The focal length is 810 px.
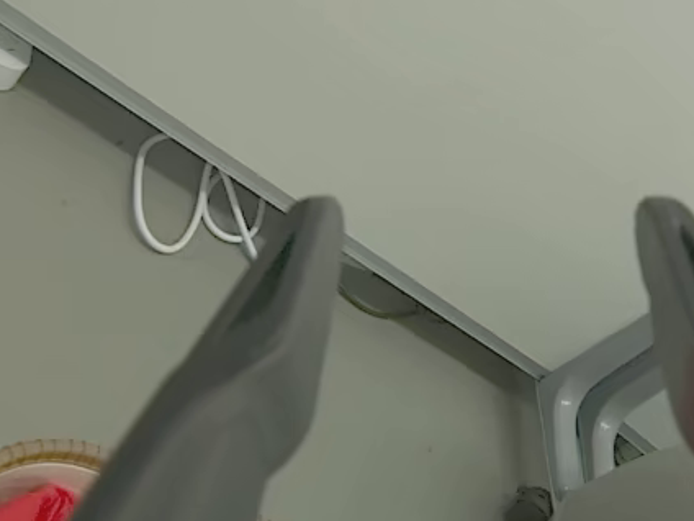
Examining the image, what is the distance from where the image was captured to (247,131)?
2.515ft

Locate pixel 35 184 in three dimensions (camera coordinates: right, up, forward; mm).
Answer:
(-259, 68, 739)

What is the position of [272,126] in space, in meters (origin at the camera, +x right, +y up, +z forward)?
(-0.068, 0.124, 0.758)

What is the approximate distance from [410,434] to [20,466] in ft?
1.61

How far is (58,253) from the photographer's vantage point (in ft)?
2.35

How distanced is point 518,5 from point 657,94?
15.8 centimetres

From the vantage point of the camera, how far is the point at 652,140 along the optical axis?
2.349ft

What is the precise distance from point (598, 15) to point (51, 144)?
1.627ft

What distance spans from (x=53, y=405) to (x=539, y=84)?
18.07 inches

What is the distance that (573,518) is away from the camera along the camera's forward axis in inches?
29.15

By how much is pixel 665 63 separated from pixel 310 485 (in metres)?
0.49

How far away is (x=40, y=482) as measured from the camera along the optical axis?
46.2 centimetres

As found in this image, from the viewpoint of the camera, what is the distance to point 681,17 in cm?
62.5

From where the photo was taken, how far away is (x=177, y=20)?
0.69 m

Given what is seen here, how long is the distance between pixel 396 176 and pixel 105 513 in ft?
2.37

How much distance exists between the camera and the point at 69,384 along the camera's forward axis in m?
0.67

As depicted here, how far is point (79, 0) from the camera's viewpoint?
2.267ft

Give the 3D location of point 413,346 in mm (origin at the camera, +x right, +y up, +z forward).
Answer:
(78, -98, 958)
